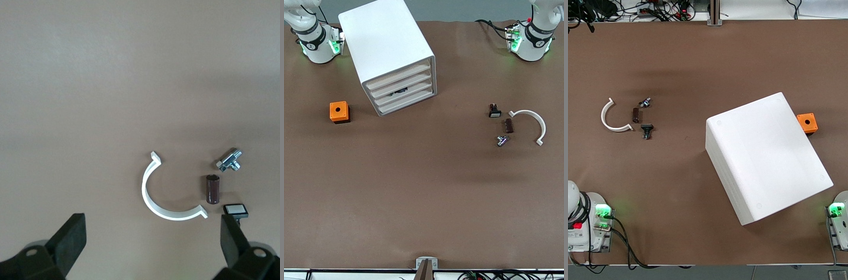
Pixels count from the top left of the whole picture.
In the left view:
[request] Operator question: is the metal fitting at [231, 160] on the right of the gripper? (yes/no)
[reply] yes
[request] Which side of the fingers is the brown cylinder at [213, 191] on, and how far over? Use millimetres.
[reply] 111 millimetres right
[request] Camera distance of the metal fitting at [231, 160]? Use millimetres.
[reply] 491 millimetres
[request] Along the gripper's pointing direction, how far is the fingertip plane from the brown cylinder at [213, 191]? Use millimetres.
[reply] 336 millimetres
